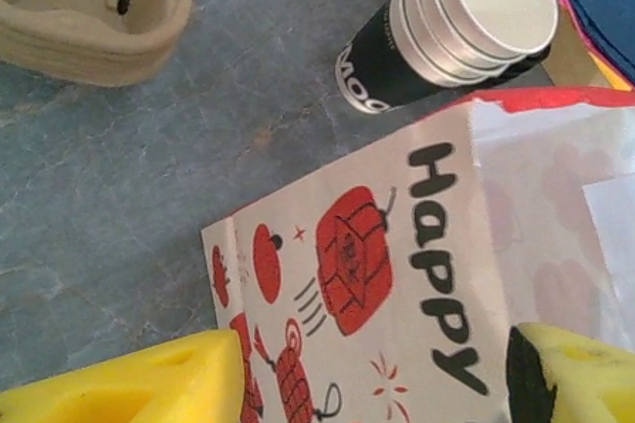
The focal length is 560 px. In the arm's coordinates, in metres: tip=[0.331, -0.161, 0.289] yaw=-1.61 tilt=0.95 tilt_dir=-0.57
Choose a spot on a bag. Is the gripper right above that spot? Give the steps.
Bag: at (578, 210)
Spot straight below the gripper: (96, 344)
Offset right in the image ≈ 0.147 m
Offset up in the image ≈ 0.052 m
Image right, in the arm's axes = (cos(yaw), sin(yaw)) = (cos(-1.61), sin(-1.61)) = (-0.039, -0.999)
Image up, in the arm's axes = (-sin(yaw), cos(yaw)) = (0.999, -0.039)
Move = offset right * image right + offset up * image up = 0.147 * (-0.039, -0.999) + 0.052 * (0.999, -0.039) = (0.046, -0.149) m
Target = tip + move = (0.331, -0.161) + (0.046, -0.149) = (0.377, -0.310) m
Distance to move = sqrt(0.046^2 + (-0.149)^2) = 0.156 m
Lined up (within 0.02 m)? 0.156 >= 0.02, so no
